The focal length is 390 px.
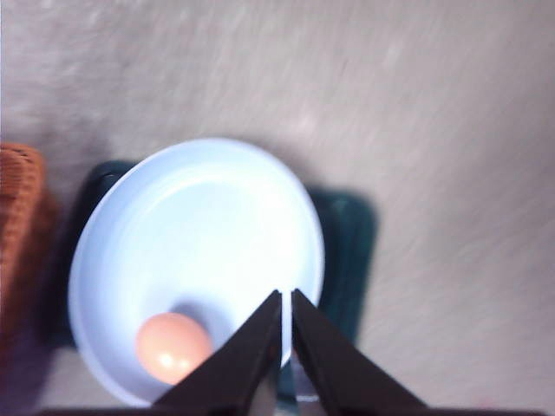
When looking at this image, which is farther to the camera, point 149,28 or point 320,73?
point 149,28

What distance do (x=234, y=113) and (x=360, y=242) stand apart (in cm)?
16.4

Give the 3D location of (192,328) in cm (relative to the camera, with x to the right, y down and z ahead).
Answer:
(-6.5, 8.5, 27.4)

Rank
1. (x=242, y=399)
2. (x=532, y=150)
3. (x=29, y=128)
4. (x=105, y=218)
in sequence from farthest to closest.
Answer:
(x=29, y=128), (x=105, y=218), (x=532, y=150), (x=242, y=399)

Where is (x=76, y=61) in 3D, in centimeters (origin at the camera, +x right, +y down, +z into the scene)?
(-22.2, -15.5, 42.0)

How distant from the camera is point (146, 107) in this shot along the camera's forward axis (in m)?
0.382

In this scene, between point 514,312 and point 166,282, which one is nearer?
point 514,312

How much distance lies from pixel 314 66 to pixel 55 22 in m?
0.313

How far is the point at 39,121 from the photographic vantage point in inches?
16.06

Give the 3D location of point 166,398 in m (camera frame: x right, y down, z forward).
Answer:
(-0.020, 0.033, 0.068)

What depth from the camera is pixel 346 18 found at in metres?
0.358

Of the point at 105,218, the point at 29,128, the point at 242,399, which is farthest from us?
the point at 29,128

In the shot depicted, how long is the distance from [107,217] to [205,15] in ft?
0.739

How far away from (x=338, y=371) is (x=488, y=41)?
0.336 m

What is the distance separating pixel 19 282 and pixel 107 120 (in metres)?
0.167

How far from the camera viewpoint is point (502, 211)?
11.17 inches

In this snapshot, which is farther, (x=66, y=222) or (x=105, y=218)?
(x=66, y=222)

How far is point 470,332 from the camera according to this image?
267 mm

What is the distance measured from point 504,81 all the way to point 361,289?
0.652 feet

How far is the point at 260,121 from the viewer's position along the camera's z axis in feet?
1.148

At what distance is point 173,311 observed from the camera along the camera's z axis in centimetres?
31.2

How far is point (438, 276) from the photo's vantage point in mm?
281

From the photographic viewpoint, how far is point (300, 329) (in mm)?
94
